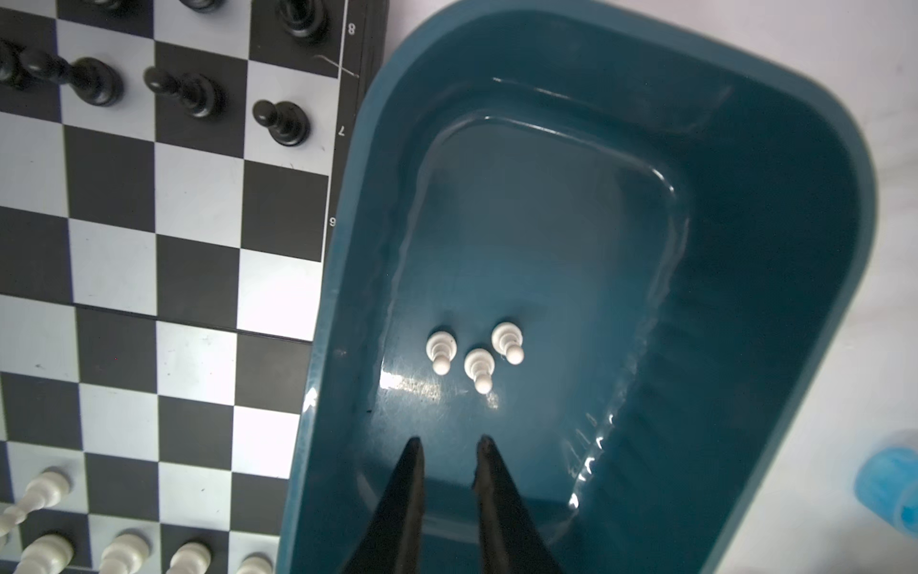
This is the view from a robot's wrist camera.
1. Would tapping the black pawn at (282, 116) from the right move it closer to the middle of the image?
No
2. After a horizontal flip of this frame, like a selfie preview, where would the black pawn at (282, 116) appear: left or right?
Right
